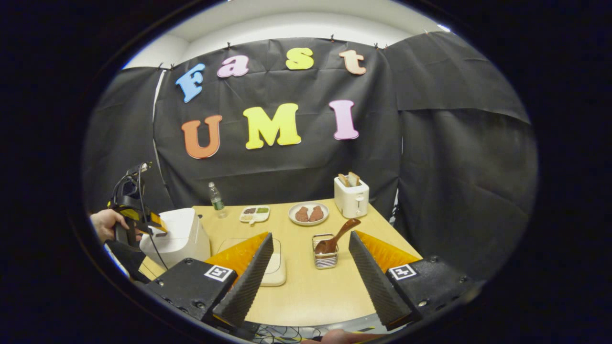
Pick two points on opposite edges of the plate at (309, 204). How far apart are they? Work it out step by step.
True size ≈ 19.6 cm
Edge pixels: (288, 213), (328, 213)
Size in the image = 328 − 288 = 40 px
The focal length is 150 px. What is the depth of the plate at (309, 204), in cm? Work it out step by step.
Distance = focal length × true size ÷ size in the image = 150 × 19.6 ÷ 40 = 73.5 cm
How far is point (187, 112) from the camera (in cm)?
68.8
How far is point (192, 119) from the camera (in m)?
0.722
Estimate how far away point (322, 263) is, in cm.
38.4
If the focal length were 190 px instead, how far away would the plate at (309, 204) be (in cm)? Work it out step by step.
Distance = focal length × true size ÷ size in the image = 190 × 19.6 ÷ 40 = 93.1 cm
